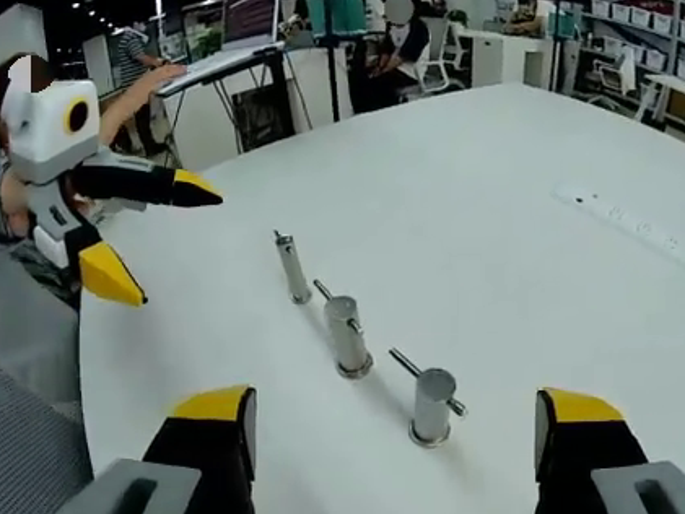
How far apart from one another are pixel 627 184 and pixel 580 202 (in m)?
0.134

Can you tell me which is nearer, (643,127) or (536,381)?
(536,381)

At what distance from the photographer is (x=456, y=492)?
0.158 m

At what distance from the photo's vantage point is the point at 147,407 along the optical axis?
0.223 metres

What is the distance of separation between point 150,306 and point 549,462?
349 mm

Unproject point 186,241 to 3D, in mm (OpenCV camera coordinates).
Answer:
(-193, -17, 394)

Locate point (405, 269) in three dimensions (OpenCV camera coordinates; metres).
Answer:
(0.058, 0.011, 0.312)

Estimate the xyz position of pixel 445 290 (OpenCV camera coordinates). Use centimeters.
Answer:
(8.7, 2.9, 28.5)

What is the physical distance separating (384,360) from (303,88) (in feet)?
6.703

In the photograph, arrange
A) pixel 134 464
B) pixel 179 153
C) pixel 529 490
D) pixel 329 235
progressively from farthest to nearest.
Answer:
pixel 179 153 > pixel 329 235 > pixel 529 490 > pixel 134 464

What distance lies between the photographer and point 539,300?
25.8 cm

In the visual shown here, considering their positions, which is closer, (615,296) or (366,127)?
(615,296)

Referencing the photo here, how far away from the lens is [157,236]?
1.359 ft

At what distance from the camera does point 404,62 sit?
2.061m

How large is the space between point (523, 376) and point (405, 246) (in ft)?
0.563

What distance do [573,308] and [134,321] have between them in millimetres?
409

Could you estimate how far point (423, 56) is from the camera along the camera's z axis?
211.0 centimetres

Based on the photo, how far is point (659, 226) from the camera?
0.299 metres

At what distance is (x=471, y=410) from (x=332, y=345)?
0.112 m

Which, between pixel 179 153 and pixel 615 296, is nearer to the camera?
pixel 615 296

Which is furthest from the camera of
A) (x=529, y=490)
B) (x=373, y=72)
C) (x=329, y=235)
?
(x=373, y=72)

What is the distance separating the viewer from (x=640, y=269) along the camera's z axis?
25.7 centimetres

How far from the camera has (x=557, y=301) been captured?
0.252m
